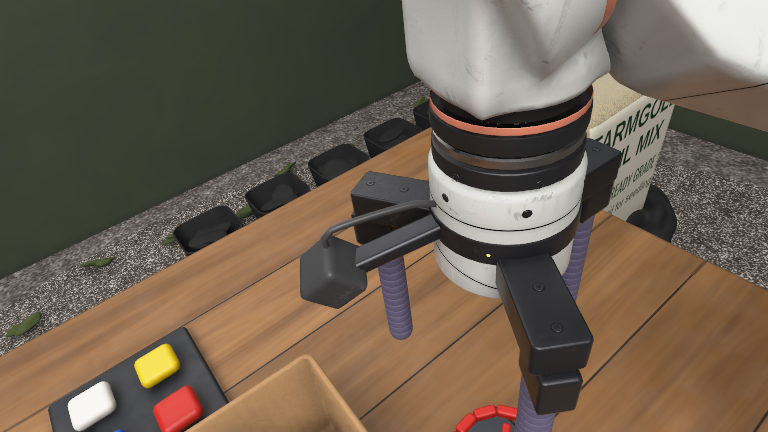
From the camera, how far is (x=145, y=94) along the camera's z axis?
2012 millimetres

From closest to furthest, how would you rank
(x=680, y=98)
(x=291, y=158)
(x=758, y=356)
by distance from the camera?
1. (x=680, y=98)
2. (x=758, y=356)
3. (x=291, y=158)

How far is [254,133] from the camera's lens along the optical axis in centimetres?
241.8

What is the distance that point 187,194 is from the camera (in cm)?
231.2

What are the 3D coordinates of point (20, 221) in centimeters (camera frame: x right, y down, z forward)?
(-149.3, 2.3, 193.8)

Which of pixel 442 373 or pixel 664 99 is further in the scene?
pixel 442 373

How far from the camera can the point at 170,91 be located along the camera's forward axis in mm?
2070

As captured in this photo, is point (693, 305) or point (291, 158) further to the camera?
point (291, 158)

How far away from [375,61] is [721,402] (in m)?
2.467

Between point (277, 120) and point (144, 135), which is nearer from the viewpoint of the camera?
point (144, 135)

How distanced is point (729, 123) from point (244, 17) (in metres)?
2.178

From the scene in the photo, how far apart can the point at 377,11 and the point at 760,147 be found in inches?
74.66

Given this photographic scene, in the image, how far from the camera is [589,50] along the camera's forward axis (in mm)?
158

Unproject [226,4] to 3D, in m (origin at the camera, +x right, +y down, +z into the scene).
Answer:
(-0.684, -0.919, 2.049)

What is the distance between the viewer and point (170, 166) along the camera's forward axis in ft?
7.294

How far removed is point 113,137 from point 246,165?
62.5 centimetres

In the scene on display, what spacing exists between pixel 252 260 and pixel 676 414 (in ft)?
1.960

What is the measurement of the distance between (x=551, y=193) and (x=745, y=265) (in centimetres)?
183.6

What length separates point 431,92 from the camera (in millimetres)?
198

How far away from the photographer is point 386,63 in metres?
2.740

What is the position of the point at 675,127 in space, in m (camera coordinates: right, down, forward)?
(1.379, -0.419, 2.232)

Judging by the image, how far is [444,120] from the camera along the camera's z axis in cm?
17.9

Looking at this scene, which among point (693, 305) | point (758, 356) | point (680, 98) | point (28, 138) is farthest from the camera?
point (28, 138)
